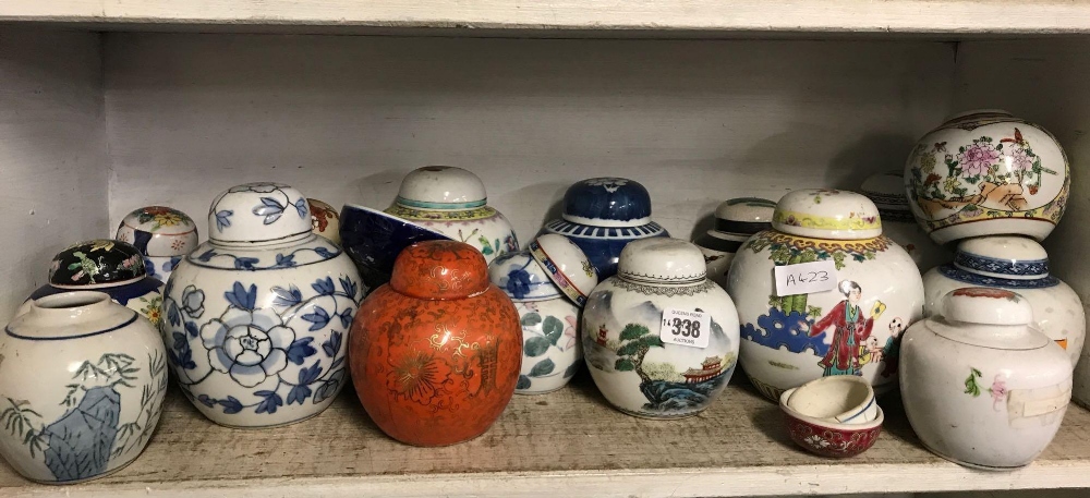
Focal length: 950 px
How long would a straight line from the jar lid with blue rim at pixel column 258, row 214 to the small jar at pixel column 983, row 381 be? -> about 52.6 centimeters
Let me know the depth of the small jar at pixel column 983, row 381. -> about 65.1 centimeters
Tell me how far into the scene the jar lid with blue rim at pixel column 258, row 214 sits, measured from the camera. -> about 69.3 centimeters
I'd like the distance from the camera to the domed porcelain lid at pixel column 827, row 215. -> about 73.2 centimeters
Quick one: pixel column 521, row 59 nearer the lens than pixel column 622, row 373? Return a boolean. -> false
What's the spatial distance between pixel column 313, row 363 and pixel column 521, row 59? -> about 36.7 centimeters
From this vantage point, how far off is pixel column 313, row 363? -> about 69.5 centimeters
